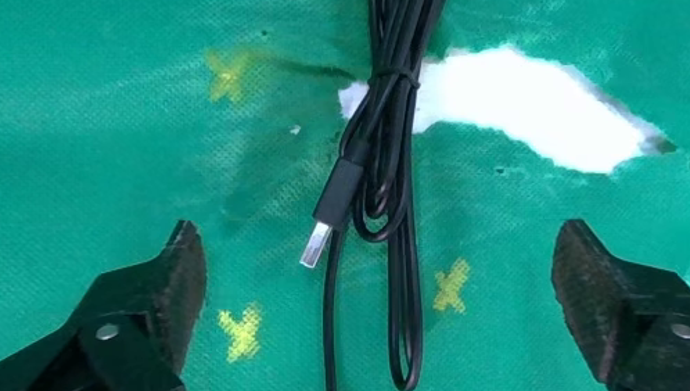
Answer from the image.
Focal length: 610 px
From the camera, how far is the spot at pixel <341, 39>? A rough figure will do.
Roughly 8 inches.
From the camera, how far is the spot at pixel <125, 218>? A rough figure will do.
Roughly 7 inches.
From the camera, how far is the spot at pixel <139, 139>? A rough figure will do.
Roughly 7 inches.
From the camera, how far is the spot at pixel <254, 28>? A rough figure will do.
Roughly 8 inches.
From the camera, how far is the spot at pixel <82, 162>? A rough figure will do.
Roughly 7 inches.
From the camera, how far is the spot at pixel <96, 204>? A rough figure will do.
Roughly 7 inches.
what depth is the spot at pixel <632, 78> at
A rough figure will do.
Roughly 9 inches.
